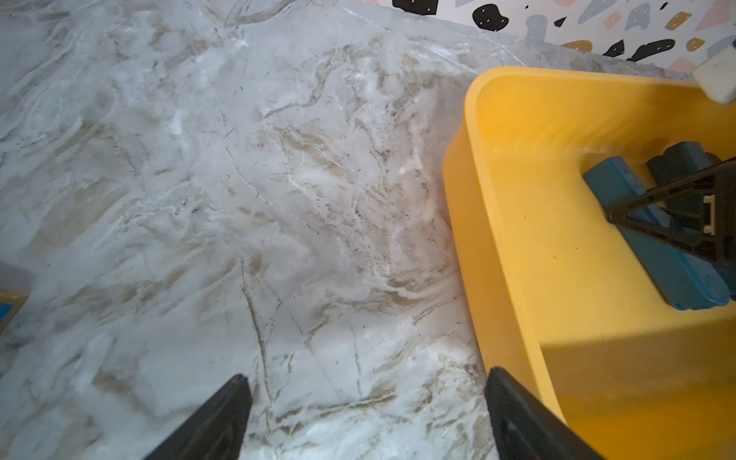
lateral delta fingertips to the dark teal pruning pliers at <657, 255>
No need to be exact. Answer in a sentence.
The arm's lateral step to align the jaws with the dark teal pruning pliers at <657, 255> is 10 inches right.
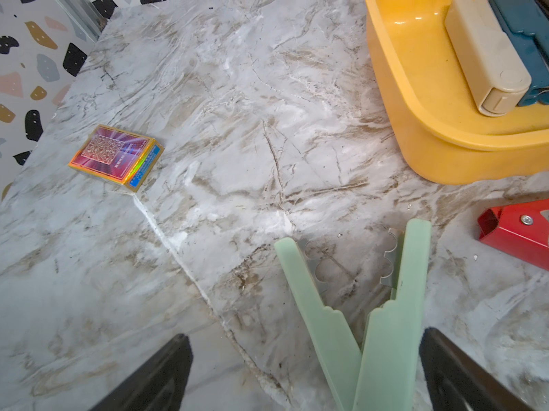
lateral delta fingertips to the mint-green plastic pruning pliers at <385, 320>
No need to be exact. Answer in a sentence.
The arm's lateral step to align the jaws with the mint-green plastic pruning pliers at <385, 320> is 2 inches right.
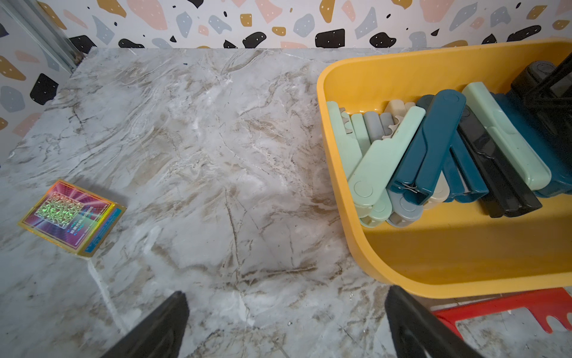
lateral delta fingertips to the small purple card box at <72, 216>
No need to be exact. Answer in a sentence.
The arm's lateral step to align the jaws with the small purple card box at <72, 216> is 9 inches left.
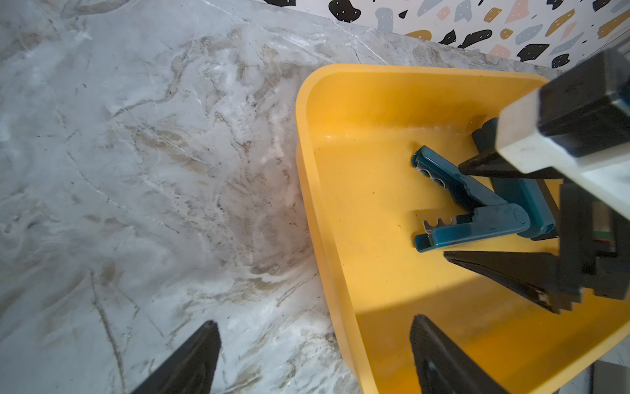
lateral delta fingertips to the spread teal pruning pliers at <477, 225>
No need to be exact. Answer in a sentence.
The arm's lateral step to align the jaws with the spread teal pruning pliers at <477, 225> is 6 inches right.
